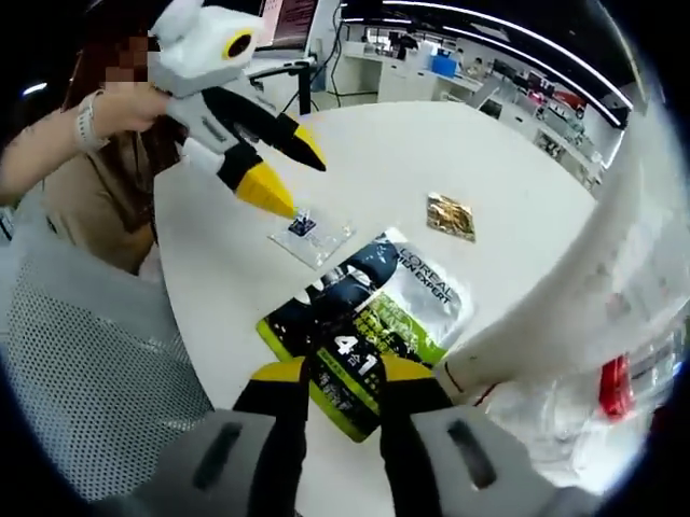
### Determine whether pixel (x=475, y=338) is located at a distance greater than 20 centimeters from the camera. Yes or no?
No

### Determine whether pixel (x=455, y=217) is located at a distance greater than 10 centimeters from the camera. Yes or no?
Yes

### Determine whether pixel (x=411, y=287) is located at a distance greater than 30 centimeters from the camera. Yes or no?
No

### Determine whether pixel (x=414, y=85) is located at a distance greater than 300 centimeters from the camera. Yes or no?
No

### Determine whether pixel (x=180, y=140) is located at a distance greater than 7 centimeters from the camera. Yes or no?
Yes

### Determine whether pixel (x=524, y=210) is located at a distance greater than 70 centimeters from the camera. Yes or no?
No

